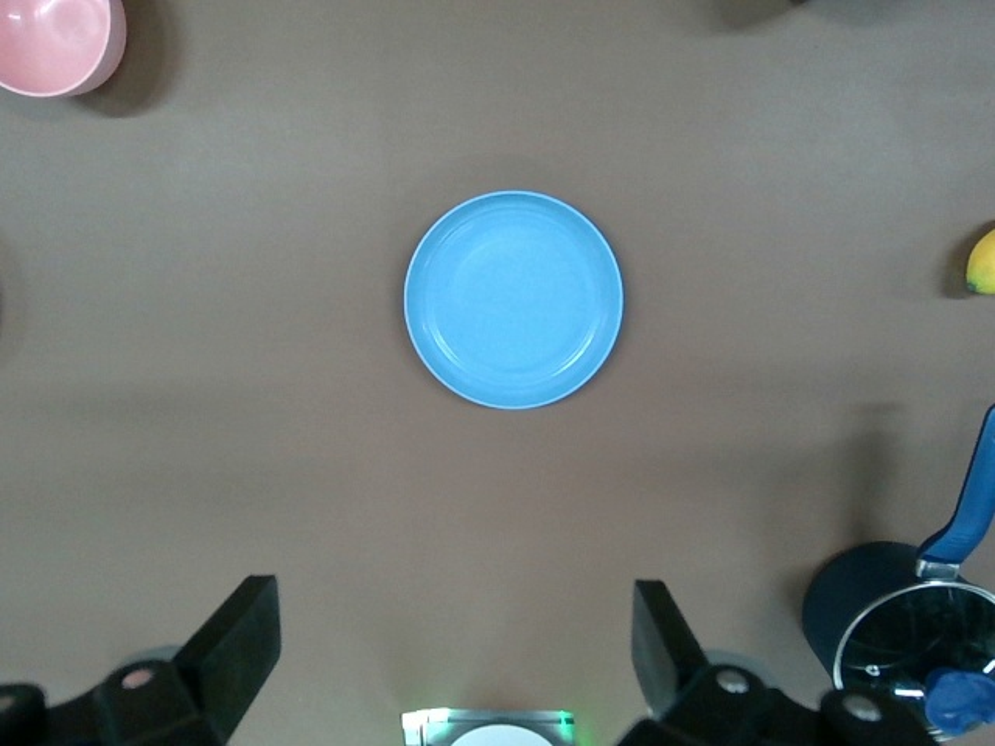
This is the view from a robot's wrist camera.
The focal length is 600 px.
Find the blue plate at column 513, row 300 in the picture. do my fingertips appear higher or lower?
Lower

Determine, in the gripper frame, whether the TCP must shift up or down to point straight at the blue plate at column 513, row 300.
Up

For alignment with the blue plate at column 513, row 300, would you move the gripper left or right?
Right

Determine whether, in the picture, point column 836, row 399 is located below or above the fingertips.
Above

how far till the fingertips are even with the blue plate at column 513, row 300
41.3 centimeters

